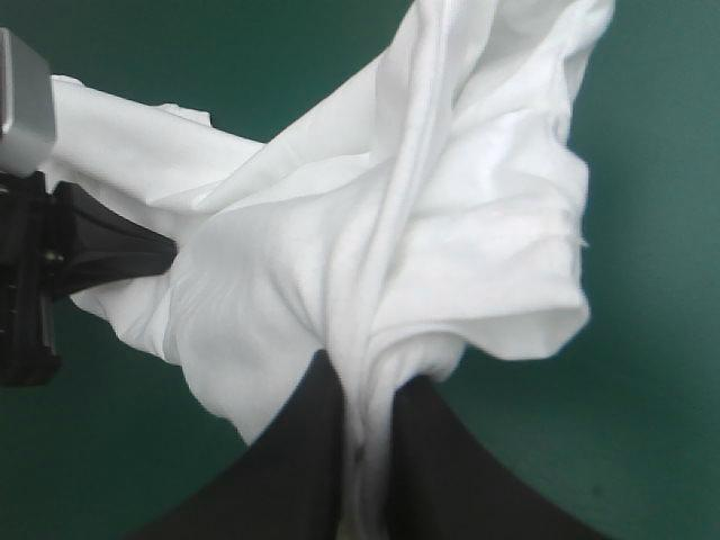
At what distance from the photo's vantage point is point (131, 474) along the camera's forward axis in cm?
34.4

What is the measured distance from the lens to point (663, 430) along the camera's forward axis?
22.3 cm

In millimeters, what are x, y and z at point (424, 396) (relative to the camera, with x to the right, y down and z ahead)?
(11, 27, 97)

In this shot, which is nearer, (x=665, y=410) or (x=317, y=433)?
(x=317, y=433)

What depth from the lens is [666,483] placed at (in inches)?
8.67

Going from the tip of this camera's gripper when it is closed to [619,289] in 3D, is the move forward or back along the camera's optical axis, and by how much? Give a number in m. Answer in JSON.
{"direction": "forward", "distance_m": 0.116}

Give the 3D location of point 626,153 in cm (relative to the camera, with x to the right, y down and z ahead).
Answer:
(11.7, -4.0, 24.5)

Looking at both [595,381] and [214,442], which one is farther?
[214,442]

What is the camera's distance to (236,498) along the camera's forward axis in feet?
0.220

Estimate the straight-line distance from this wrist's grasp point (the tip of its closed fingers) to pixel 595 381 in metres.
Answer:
0.153

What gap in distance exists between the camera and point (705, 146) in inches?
9.13

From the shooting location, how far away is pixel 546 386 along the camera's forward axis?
9.65 inches

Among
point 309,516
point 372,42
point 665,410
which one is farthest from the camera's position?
point 372,42

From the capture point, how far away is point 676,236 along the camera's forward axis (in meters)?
0.232

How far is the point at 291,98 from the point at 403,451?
280mm

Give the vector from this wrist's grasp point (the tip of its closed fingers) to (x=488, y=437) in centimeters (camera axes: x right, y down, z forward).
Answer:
(5.7, 5.5, 13.0)

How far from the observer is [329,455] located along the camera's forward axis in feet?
0.267

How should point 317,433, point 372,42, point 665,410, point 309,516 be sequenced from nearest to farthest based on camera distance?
1. point 309,516
2. point 317,433
3. point 665,410
4. point 372,42

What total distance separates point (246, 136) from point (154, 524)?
303 millimetres

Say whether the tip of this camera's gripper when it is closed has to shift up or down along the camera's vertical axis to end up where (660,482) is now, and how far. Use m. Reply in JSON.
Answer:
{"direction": "down", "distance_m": 0.062}

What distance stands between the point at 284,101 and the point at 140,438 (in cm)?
22.4

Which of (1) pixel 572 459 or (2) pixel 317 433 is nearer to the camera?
(2) pixel 317 433

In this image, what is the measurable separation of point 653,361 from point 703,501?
0.054 metres

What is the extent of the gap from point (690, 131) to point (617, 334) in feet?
0.298

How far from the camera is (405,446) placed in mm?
84

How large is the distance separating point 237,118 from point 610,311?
23.9cm

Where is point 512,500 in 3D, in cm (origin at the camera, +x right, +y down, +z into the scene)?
(1.9, 3.1, 6.8)
